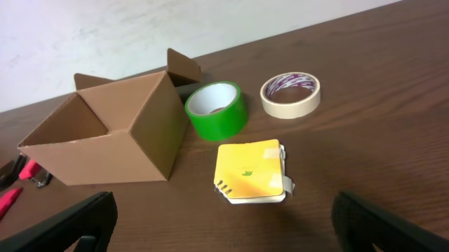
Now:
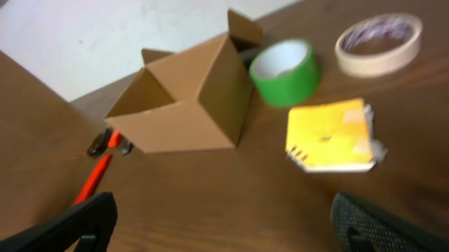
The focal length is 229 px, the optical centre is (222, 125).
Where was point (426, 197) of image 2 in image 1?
[320, 224]
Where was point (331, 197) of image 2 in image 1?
[250, 228]
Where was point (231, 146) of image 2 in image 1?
[163, 179]
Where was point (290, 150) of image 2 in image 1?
[217, 184]
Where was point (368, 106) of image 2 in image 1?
[282, 146]
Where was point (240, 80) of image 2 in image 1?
[176, 115]
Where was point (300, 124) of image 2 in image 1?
[227, 160]
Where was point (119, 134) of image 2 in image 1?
[35, 165]
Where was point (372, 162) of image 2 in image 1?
[283, 195]
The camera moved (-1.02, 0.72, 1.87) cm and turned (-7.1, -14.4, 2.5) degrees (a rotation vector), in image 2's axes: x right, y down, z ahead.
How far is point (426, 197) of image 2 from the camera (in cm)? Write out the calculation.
Same point in image 1: (320, 224)
Lens distortion: small
Corrected for the turn = (320, 224) rotated by (7.1, 14.4, -2.5) degrees = (395, 198)
Parallax in x = 395 − 426 = -31 px
Pixels from centre = 395 − 222 = 173 px
Depth = (focal length × move right − pixels from centre × move ahead) ÷ parallax = (229 × (-1.02) − 173 × 1.87) ÷ (-31) = (-233.58 − 323.51) ÷ (-31) = -557.09 ÷ (-31) = 18.0 cm
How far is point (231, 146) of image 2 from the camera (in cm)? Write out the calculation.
Same point in image 1: (163, 179)
Lens distortion: small
Corrected for the turn = (163, 179) rotated by (7.1, 14.4, -2.5) degrees = (224, 150)
Parallax in x = 224 − 231 = -7 px, too small to triangulate
Depth by eye ≈ 31.2 cm
